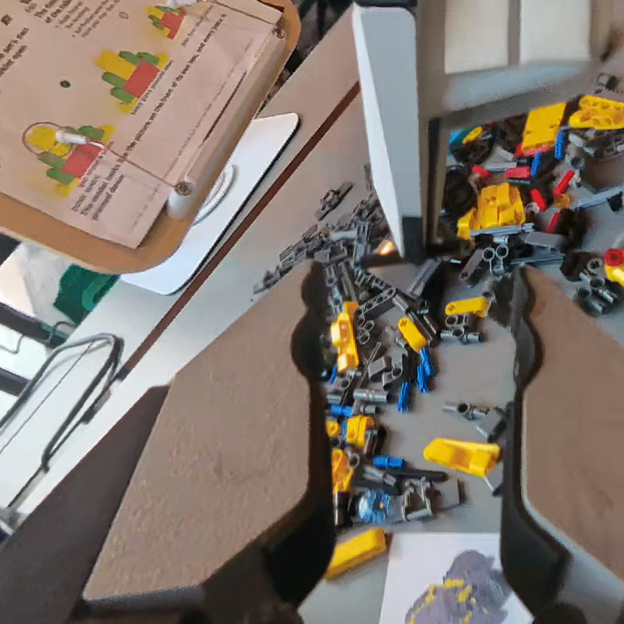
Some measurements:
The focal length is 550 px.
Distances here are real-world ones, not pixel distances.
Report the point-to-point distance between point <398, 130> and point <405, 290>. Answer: 18.6 cm
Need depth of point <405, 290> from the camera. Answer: 31.4 cm
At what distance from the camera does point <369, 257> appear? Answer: 33.7 cm
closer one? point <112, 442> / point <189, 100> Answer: point <112, 442>
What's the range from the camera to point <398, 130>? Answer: 13.5 cm
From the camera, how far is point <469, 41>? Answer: 12.6 cm
